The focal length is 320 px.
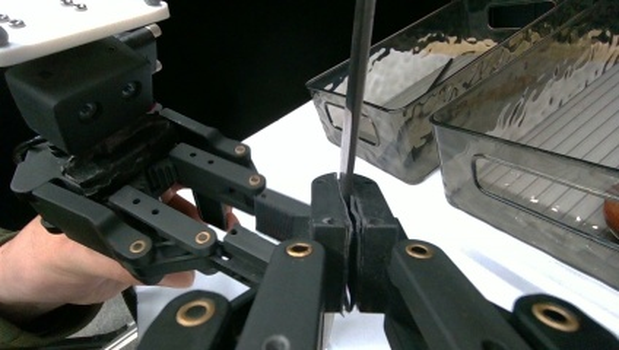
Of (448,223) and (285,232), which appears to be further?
(448,223)

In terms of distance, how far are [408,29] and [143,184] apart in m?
0.376

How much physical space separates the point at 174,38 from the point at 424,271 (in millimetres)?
723

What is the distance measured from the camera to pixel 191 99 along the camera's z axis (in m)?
0.703

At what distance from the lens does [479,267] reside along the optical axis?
199 millimetres

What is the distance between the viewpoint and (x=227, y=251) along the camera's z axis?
4.78 inches

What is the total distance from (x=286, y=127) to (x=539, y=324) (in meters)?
0.447

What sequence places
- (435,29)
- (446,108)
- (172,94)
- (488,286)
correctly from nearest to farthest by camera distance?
(488,286), (446,108), (435,29), (172,94)

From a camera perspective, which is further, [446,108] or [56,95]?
[446,108]

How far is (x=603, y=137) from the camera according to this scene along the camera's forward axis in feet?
0.794

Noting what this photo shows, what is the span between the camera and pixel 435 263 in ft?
0.214

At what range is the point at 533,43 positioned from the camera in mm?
280

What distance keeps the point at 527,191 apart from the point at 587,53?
155 millimetres

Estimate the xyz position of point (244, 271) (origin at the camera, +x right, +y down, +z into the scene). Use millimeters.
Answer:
(-25, 37, 121)

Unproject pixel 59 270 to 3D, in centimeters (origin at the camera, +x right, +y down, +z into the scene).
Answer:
(-12.6, 4.8, 15.9)

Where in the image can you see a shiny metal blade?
[354, 88]

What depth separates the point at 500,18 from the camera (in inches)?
15.58

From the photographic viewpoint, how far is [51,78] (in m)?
0.115
